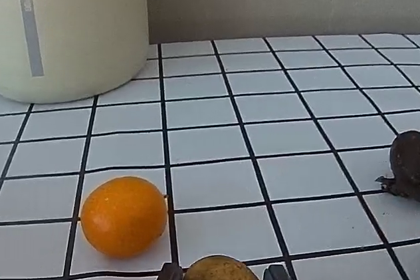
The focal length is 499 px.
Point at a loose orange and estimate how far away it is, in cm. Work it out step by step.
Location: (125, 215)
Edge pixels: (93, 247), (155, 185)
Size in the image = √((155 − 93)² + (247 − 185)²) = 88 px
Real size ≈ 3.7 cm
Depth = focal length × real size / size in the image = 499 × 3.7 / 88 = 21.0 cm
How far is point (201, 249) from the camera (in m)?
0.218
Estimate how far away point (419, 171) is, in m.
0.230
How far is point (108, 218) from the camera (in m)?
0.197
